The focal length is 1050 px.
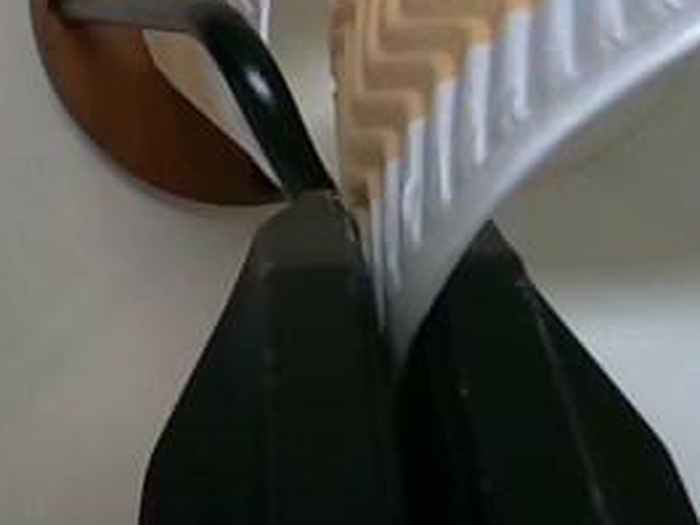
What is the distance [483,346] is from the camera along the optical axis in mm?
69

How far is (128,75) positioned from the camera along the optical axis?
25.1cm

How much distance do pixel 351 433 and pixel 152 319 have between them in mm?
222

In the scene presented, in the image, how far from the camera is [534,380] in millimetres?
68

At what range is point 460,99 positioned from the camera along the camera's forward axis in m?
0.08

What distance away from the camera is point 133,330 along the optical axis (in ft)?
0.91

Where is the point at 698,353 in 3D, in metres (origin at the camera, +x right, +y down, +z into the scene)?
(0.039, 0.010, 0.126)

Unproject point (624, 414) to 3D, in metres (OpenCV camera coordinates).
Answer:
(0.017, 0.009, 0.070)

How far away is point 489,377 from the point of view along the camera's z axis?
2.67 inches

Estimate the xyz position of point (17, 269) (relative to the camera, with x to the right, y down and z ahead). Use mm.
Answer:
(-84, 2, 259)

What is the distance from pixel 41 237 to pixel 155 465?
0.670 feet

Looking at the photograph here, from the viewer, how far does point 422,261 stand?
0.07 m

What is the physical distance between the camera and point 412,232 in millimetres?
75

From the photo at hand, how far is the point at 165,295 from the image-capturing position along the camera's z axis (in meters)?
0.28
